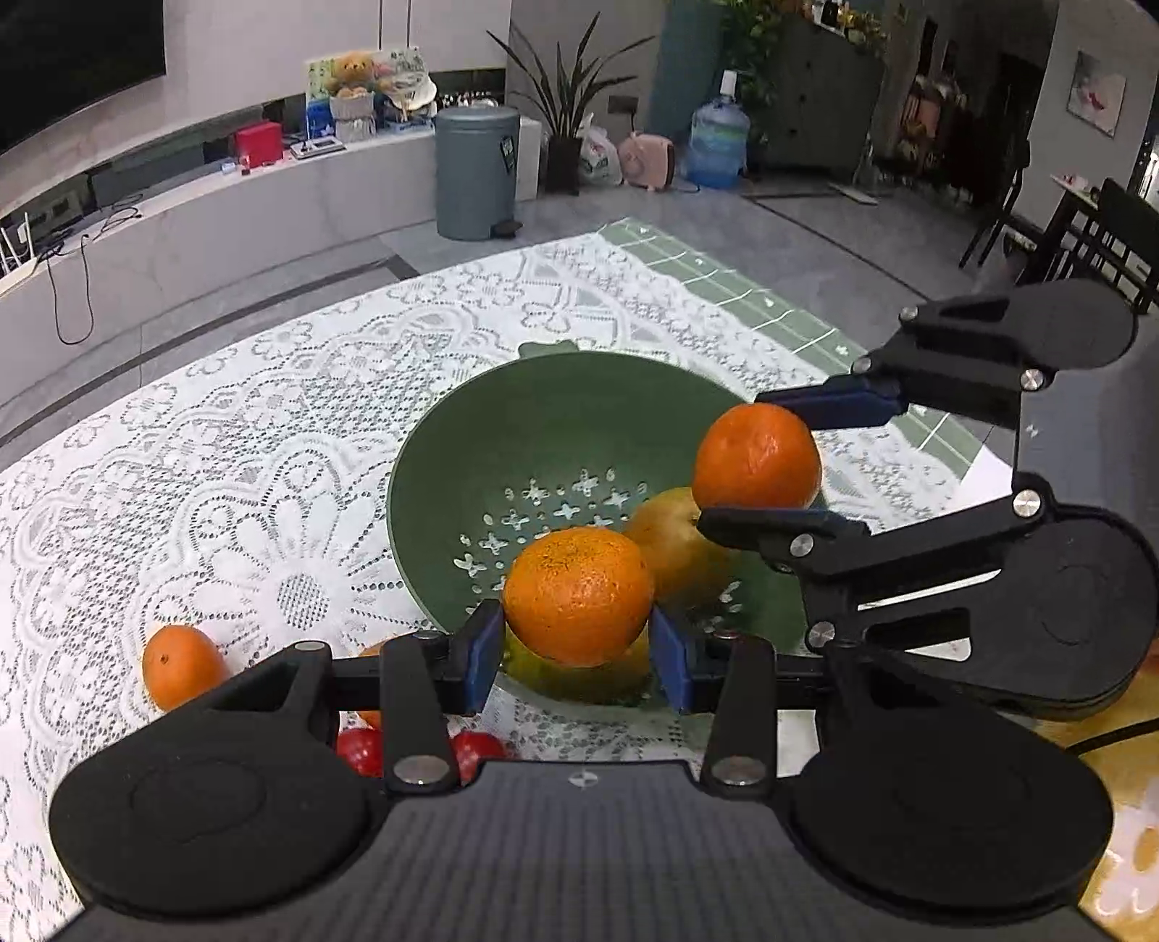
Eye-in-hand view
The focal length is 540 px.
Q1. Turn the image a quarter turn counterclockwise. Which of the green colander or the large orange near <577, 593> would then be further right?
[a] the large orange
[b] the green colander
A1. [a]

Q2. Reading the image line by line, starting at the top like a page of text, which of the green colander or the large orange near <577, 593> comes later?
[a] the large orange
[b] the green colander
A2. [a]

Q3. Does the grey bin near <477, 142> need a smaller clear spot on the shelf than the large orange near <577, 593> before the robot sets it down?
[a] no
[b] yes
A3. [a]

